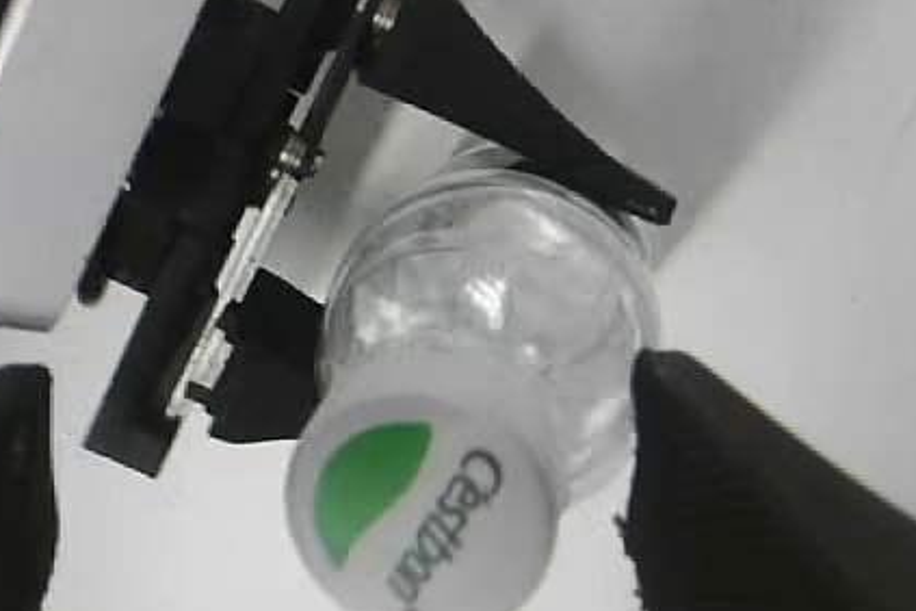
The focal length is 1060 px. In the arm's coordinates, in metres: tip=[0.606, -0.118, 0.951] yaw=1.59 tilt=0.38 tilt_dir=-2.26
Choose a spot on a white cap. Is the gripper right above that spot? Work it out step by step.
White cap: pixel (419, 512)
Going straight down, the gripper lands at: (343, 442)
Error right in the image ≈ 0.009 m
Error up in the image ≈ -0.006 m
Image right, in the arm's axes = (cos(yaw), sin(yaw)) = (cos(1.59), sin(1.59)) = (-0.019, 1.000)
Image up, in the arm's axes = (-sin(yaw), cos(yaw)) = (-1.000, -0.019)
Move = error right · image right + error up · image up = 0.009 · (-0.019, 1.000) + (-0.006) · (-1.000, -0.019) = (0.006, 0.009) m
Goal = tip + move = (0.606, -0.118) + (0.006, 0.009) = (0.612, -0.109) m
Length of the move = √(0.006² + 0.009²) = 0.011 m
Lined up (within 0.02 m)? 0.011 < 0.02, so yes
